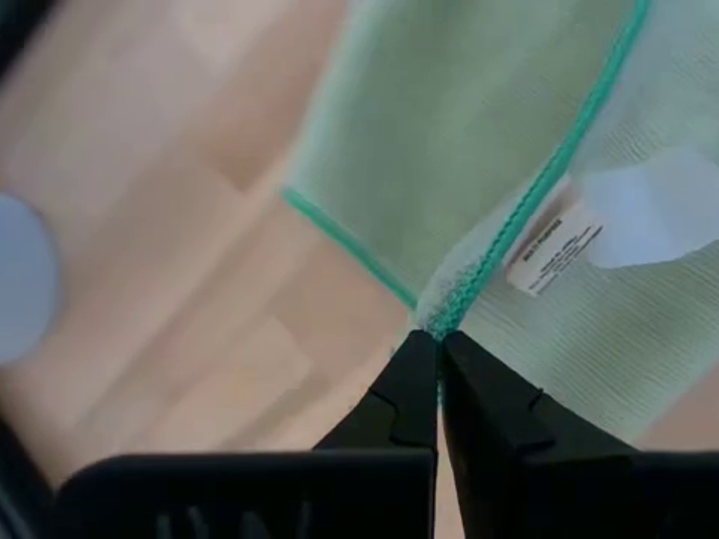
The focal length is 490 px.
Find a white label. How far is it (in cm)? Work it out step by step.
Location: (571, 231)
Edge pixels: (516, 286), (590, 212)
Apparent size = sqrt((590 - 516)^2 + (286 - 212)^2) = 105 px
True size ≈ 3.8 cm
Distance = focal length * true size / apparent size = 490 * 3.8 / 105 = 17.7 cm
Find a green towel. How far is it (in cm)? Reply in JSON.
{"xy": [471, 83], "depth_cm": 19.2}
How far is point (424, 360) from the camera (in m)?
0.09
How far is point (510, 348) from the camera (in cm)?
18.6
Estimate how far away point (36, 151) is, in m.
0.24
